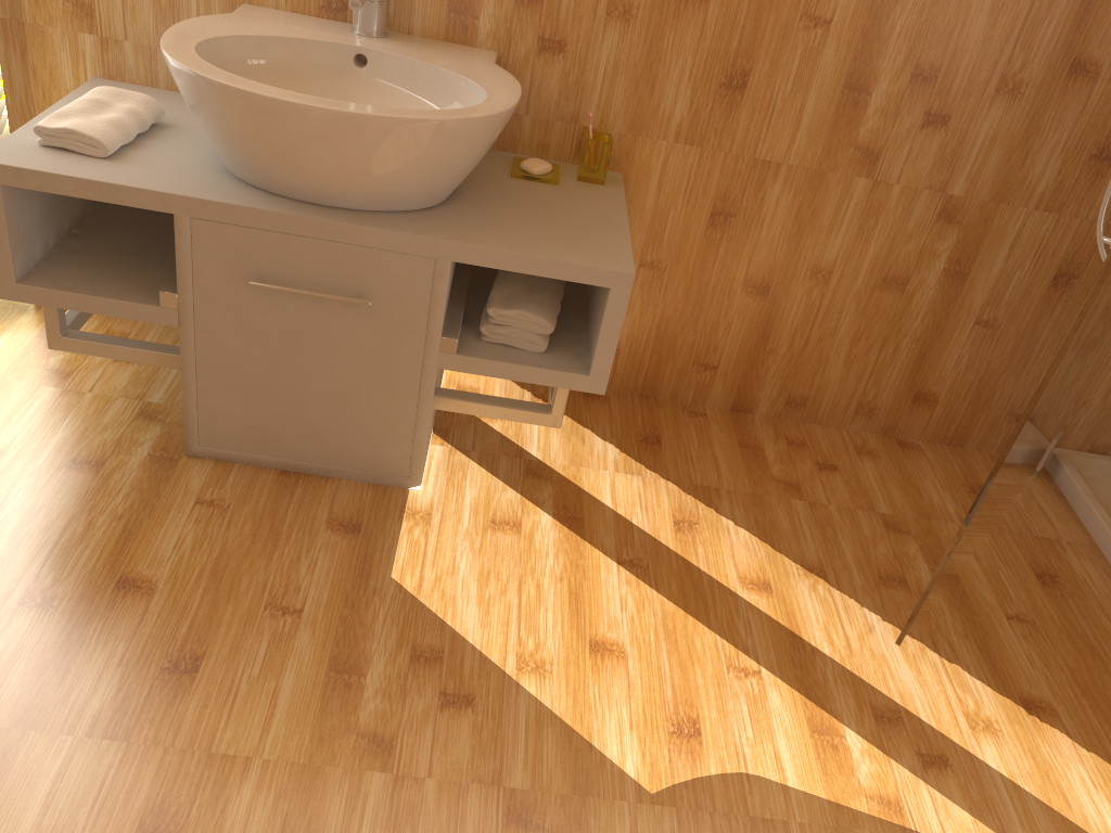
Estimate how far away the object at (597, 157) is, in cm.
203.5
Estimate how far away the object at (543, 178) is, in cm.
202.4
